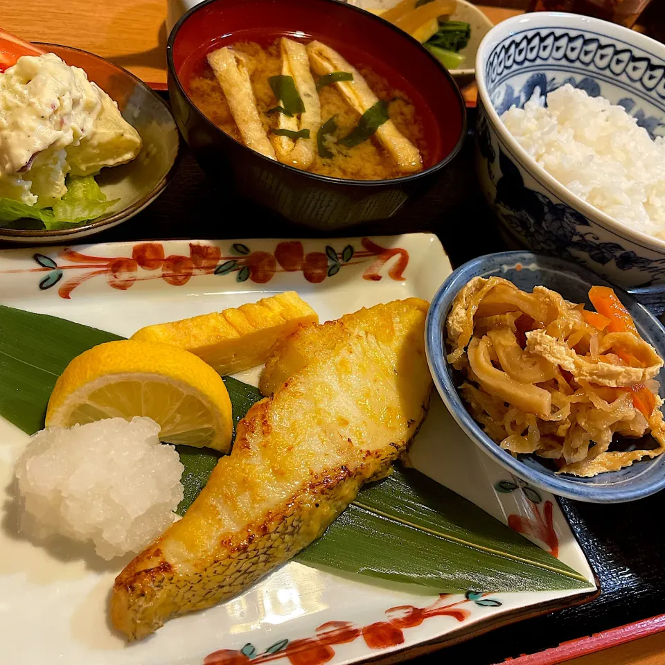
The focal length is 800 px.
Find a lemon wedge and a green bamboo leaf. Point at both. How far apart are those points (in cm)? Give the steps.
Lemon wedge: at (145, 392), depth ≈ 26.5 cm
Green bamboo leaf: at (435, 542), depth ≈ 27.8 cm
Gap across the image ≈ 11.1 cm
Depth gap = 27.8 - 26.5 = 1.3 cm
Straight-line distance = √(gap across the image² + depth gap²) = √(11.1² + 1.3²) = 11.2 cm
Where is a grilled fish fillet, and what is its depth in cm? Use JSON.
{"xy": [288, 466], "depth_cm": 25.9}
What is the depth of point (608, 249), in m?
0.32
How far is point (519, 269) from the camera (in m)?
0.32
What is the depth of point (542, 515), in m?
0.29
